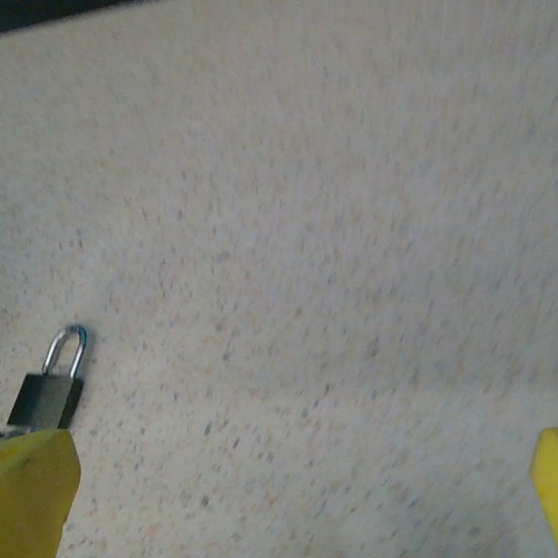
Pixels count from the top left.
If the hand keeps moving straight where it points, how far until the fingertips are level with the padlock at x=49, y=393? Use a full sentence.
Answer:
Along the gripper's pointing direction, the padlock at x=49, y=393 lies ahead of the fingertips by 118 millimeters.
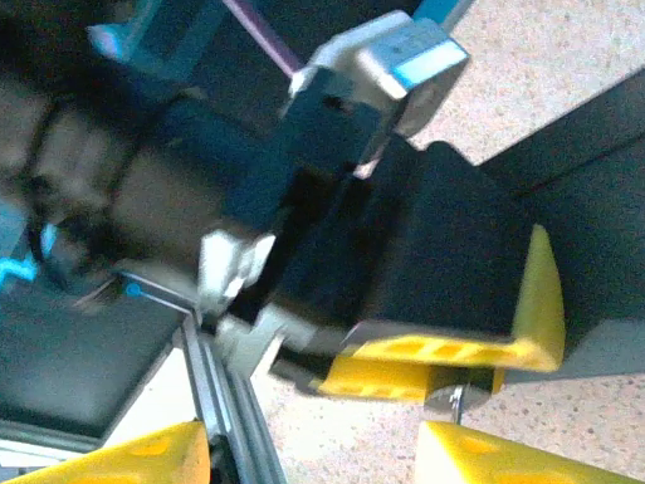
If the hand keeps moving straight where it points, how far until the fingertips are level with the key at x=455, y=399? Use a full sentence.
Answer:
Along the gripper's pointing direction, the key at x=455, y=399 lies ahead of the fingertips by 45 millimeters.
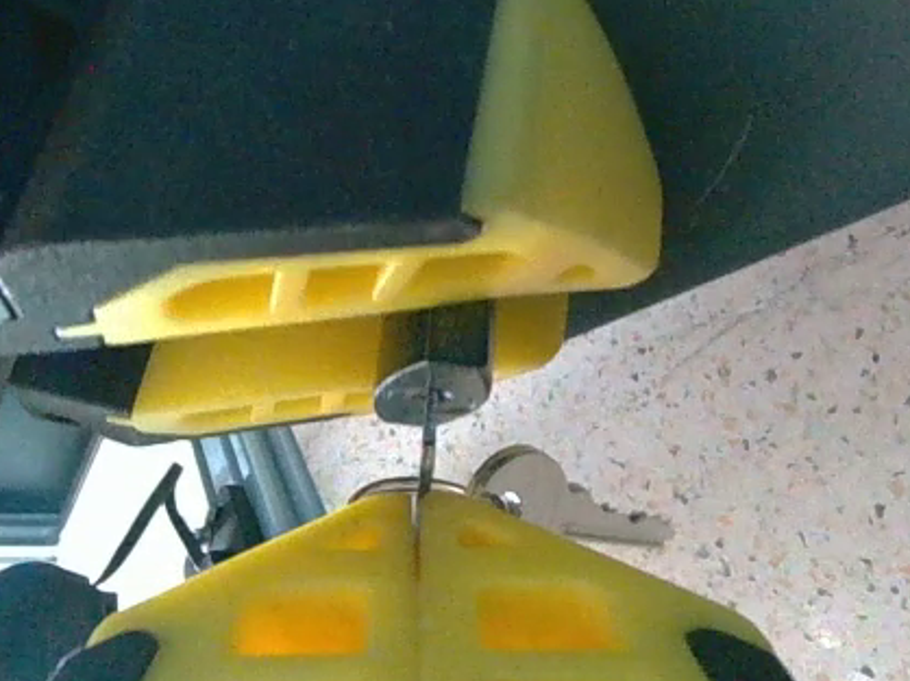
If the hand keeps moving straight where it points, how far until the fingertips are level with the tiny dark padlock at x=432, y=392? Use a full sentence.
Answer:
Along the gripper's pointing direction, the tiny dark padlock at x=432, y=392 lies ahead of the fingertips by 17 millimeters.
